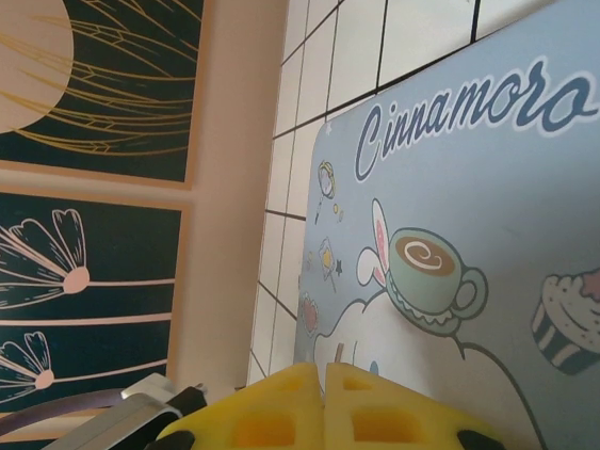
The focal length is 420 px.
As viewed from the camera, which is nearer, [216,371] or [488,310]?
[488,310]

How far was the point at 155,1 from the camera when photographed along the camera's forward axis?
1.993ft

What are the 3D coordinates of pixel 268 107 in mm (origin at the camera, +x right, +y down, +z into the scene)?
(-49, -183, 660)

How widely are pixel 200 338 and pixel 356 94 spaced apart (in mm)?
478

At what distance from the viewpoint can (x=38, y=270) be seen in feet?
1.945

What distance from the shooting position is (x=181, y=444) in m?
0.061

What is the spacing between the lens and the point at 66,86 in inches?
23.04

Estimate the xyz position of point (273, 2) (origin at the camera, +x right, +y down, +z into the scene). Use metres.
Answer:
(-0.041, -0.342, 0.651)

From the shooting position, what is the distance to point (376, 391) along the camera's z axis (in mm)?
75

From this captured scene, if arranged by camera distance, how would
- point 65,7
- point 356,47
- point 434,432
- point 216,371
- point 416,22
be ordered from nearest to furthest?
point 434,432 → point 416,22 → point 356,47 → point 65,7 → point 216,371

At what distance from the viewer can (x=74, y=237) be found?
602 mm

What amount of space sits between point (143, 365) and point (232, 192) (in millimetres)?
296

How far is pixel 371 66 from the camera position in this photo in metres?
0.310

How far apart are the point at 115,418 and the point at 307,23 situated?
0.454m

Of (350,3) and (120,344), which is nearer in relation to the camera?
(350,3)

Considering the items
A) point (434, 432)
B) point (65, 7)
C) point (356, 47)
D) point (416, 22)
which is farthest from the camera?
point (65, 7)

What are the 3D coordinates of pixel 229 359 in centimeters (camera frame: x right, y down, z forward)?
(-11.3, 21.7, 67.7)

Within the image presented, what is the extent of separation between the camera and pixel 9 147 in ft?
1.874

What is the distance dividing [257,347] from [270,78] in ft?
1.321

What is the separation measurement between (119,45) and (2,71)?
0.150 meters

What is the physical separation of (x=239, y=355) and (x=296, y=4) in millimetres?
519

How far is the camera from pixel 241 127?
0.653 m
